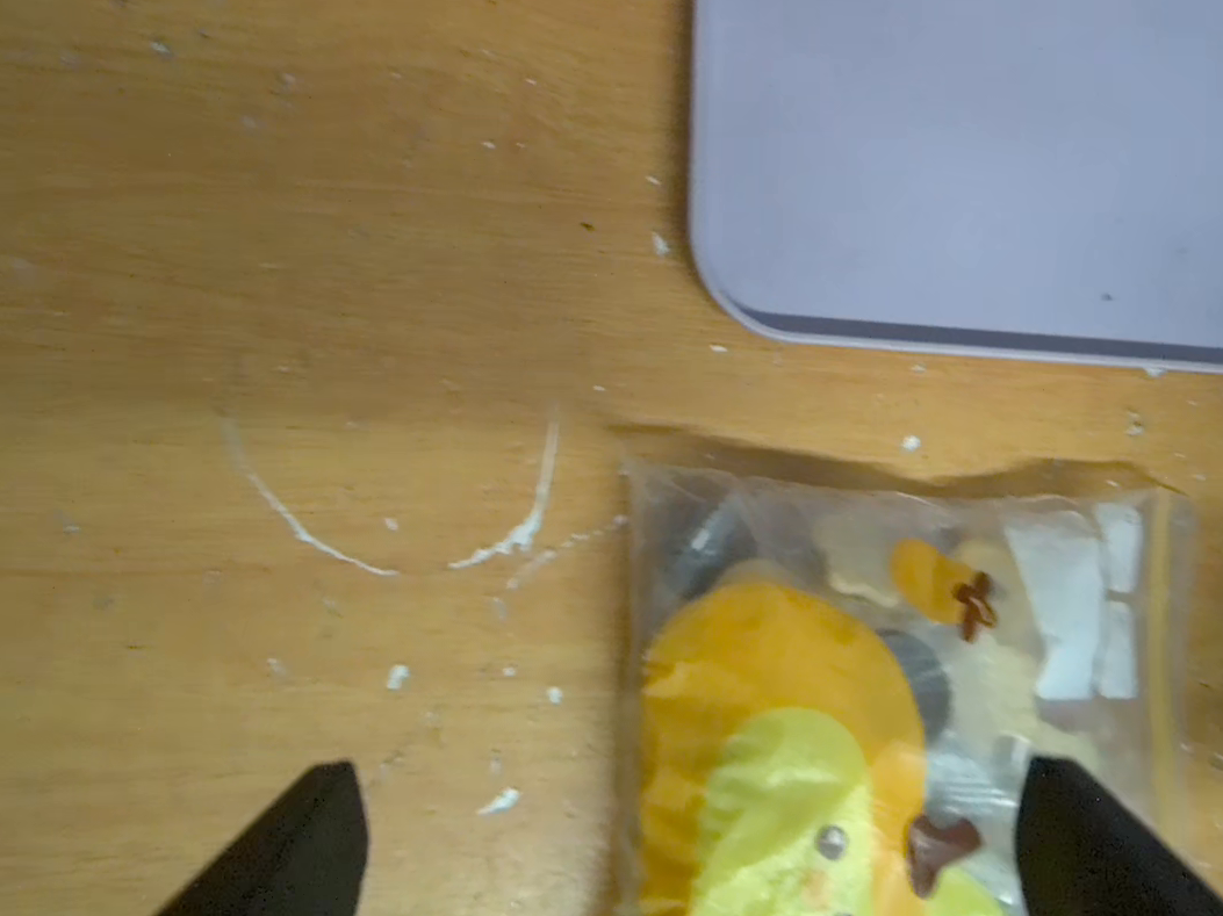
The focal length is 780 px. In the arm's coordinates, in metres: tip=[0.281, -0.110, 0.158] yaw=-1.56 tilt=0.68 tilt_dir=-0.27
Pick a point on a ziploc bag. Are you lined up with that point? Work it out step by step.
Ziploc bag: at (876, 644)
Going straight down, the gripper lands at: (564, 626)
Gap right in the image ≈ 0.080 m
Gap up in the image ≈ -0.001 m
Image right, in the arm's axes = (cos(yaw), sin(yaw)) = (cos(-1.56), sin(-1.56)) = (0.011, -1.000)
Image up, in the arm's axes = (-sin(yaw), cos(yaw)) = (1.000, 0.011)
Move = gap right · image right + gap up · image up = 0.080 · (0.011, -1.000) + (-0.001) · (1.000, 0.011) = (0.000, -0.080) m
New position = tip + move = (0.281, -0.110) + (0.000, -0.080) = (0.281, -0.190) m
Length of the move = √(0.000² + (-0.080)²) = 0.080 m
Lined up (within 0.02 m)? 0.080 ≥ 0.02, so no
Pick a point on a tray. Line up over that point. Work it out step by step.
Tray: at (1131, 73)
Going straight down, the gripper lands at: (564, 626)
Gap right in the image ≈ 0.214 m
Gap up in the image ≈ 0.192 m
Image right, in the arm's axes = (cos(yaw), sin(yaw)) = (cos(-1.56), sin(-1.56)) = (0.011, -1.000)
Image up, in the arm's axes = (-sin(yaw), cos(yaw)) = (1.000, 0.011)
Move = gap right · image right + gap up · image up = 0.214 · (0.011, -1.000) + 0.192 · (1.000, 0.011) = (0.194, -0.212) m
New position = tip + move = (0.281, -0.110) + (0.194, -0.212) = (0.475, -0.322) m
Length of the move = √(0.194² + (-0.212)²) = 0.287 m
Already lined up (within 0.02 m)? 0.287 ≥ 0.02, so no
